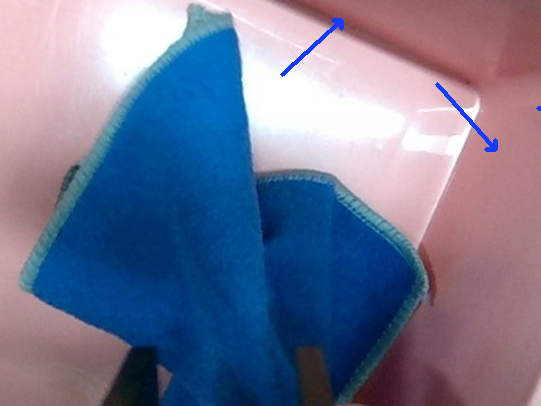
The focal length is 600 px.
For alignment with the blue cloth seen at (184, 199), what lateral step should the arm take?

Left: 1.5 centimeters

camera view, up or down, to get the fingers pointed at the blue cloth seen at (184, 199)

Up

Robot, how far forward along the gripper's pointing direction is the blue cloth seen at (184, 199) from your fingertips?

About 3.2 centimeters

